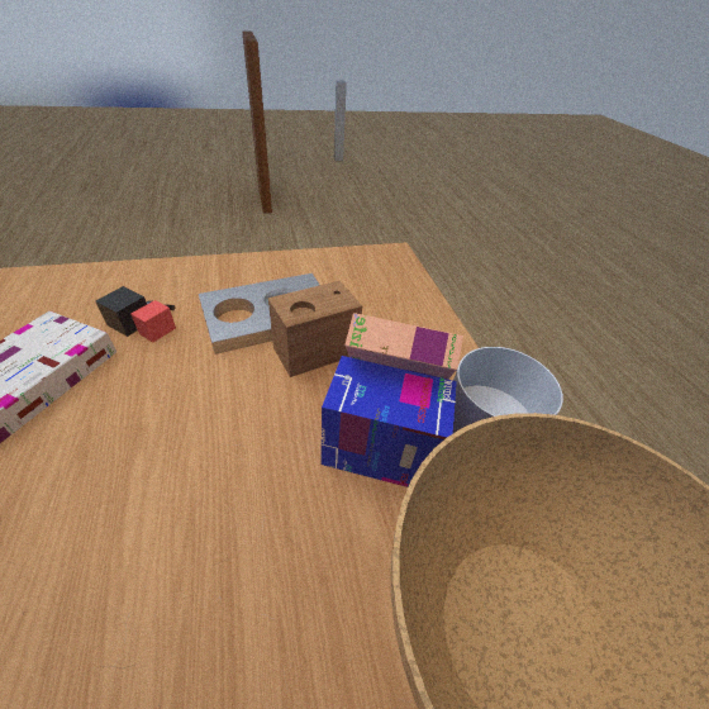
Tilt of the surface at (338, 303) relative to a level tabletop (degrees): 0
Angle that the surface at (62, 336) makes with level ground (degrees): 0
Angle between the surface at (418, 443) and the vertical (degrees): 0
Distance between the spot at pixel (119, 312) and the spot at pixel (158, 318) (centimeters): 3.4
